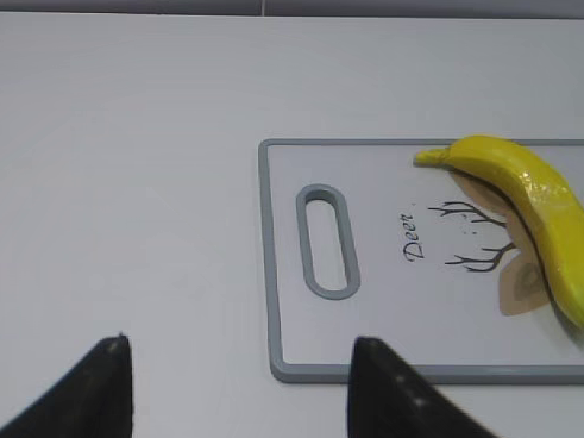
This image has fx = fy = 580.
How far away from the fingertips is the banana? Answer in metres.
0.366 m
